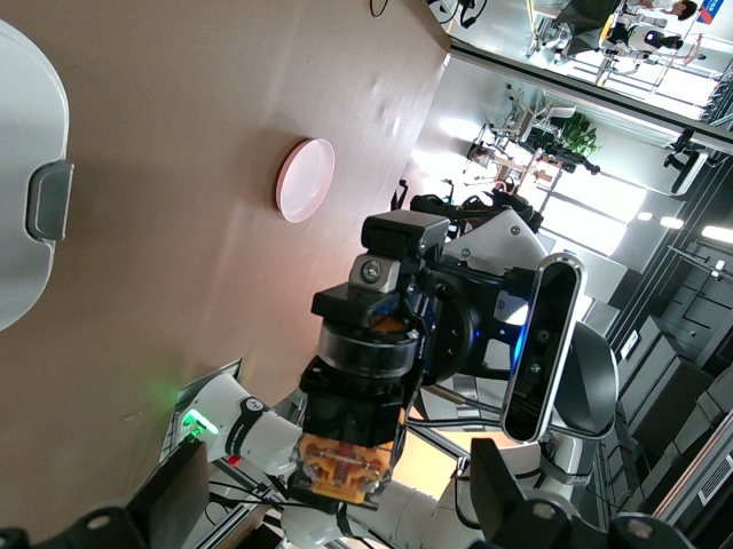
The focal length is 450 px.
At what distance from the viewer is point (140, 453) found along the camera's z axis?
0.880m

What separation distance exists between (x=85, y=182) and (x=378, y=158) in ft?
2.795

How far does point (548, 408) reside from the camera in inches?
11.00

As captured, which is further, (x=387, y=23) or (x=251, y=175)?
(x=387, y=23)

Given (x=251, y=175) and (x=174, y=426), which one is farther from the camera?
(x=174, y=426)

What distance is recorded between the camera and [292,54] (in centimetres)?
73.6

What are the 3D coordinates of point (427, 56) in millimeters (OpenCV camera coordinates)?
(160, -619, 1225)

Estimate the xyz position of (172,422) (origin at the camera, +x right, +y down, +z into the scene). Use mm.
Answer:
(-419, 304, 934)

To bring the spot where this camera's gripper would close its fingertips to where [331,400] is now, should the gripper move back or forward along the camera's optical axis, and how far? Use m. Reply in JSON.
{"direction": "forward", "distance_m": 0.118}

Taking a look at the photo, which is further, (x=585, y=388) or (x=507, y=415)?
(x=585, y=388)

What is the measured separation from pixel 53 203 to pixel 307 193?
659mm

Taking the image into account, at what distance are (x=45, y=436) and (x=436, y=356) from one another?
2.102 ft

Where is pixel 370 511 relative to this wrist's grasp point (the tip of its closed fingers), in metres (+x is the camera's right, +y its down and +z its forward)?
(0.011, 0.314, 0.550)

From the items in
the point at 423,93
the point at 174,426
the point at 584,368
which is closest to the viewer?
the point at 584,368

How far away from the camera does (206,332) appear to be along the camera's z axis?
2.934 feet

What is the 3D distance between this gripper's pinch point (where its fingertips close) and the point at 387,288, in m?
0.128

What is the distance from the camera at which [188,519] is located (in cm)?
13.3

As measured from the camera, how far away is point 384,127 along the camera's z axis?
3.908 feet

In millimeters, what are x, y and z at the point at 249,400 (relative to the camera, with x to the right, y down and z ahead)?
(-267, 268, 976)

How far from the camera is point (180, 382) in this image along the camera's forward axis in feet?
2.925

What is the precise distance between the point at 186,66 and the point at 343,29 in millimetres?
373

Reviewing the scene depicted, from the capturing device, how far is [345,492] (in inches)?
11.46

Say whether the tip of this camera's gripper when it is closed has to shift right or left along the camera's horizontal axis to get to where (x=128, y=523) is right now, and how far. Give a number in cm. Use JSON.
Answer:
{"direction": "left", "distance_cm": 4.6}

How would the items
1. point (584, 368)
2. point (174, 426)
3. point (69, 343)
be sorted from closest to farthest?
point (584, 368) < point (69, 343) < point (174, 426)

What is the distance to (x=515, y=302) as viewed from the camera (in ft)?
0.994

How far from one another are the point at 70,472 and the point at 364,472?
0.688 metres

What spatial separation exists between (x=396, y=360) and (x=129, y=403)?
0.695 meters
